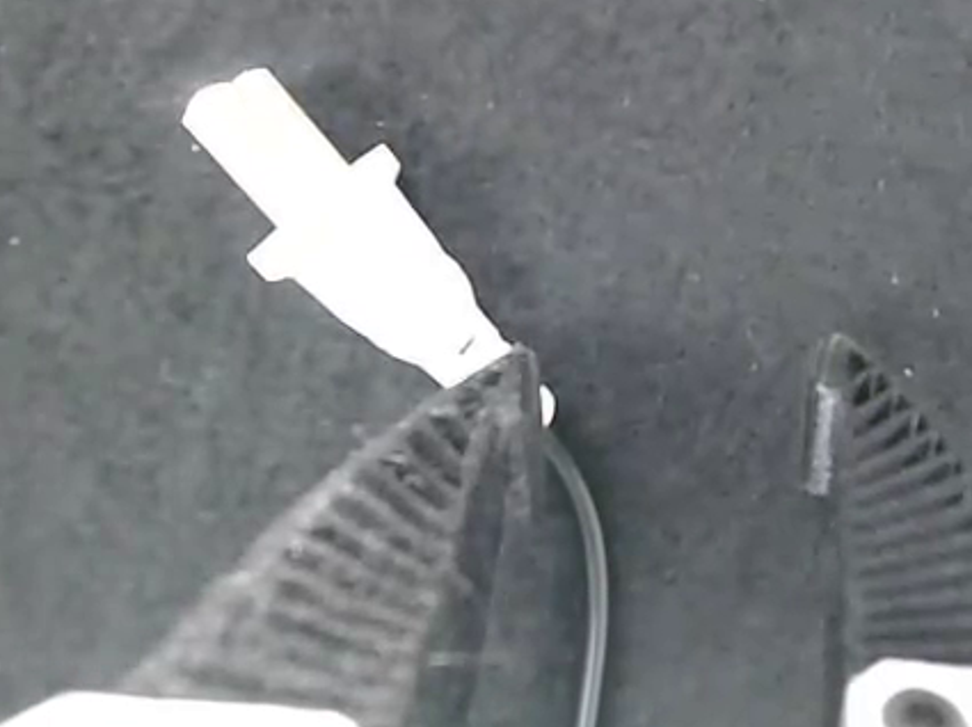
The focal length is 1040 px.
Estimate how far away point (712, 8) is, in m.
0.131
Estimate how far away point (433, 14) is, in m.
0.128
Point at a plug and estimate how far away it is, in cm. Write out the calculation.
Pixel: (341, 241)
Opposite edges: (240, 73), (417, 367)
Size in the image = √((417 - 240)² + (367 - 73)²) = 343 px
Actual size ≈ 4.1 cm
Depth = focal length × actual size / size in the image = 1040 × 4.1 / 343 = 12.4 cm
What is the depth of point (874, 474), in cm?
10.3
